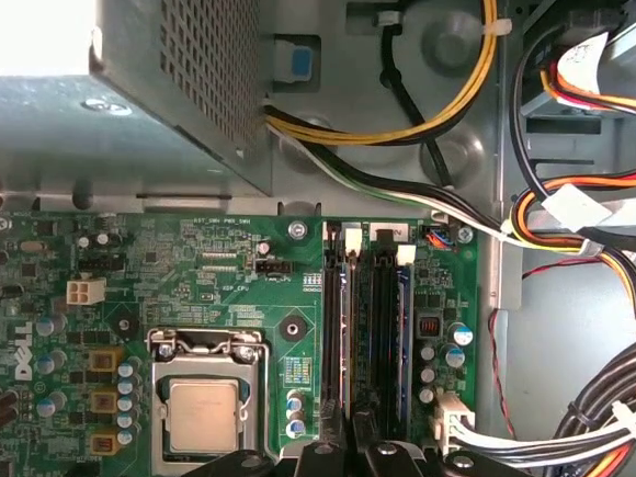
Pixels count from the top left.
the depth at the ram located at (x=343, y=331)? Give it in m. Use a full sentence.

The camera depth at the ram located at (x=343, y=331) is 0.171 m.

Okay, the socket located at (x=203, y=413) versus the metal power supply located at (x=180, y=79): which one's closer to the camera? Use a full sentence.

From the camera's viewpoint, the closer of the socket located at (x=203, y=413) and the metal power supply located at (x=180, y=79) is the metal power supply.

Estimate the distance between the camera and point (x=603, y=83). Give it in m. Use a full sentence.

Point (x=603, y=83) appears at a camera distance of 0.135 m.

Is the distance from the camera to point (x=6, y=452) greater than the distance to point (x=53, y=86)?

yep

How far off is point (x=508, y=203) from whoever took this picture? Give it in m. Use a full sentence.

The picture puts point (x=508, y=203) at a depth of 0.194 m.

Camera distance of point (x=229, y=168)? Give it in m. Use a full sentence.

The distance between the lens and point (x=229, y=168) is 0.120 m.

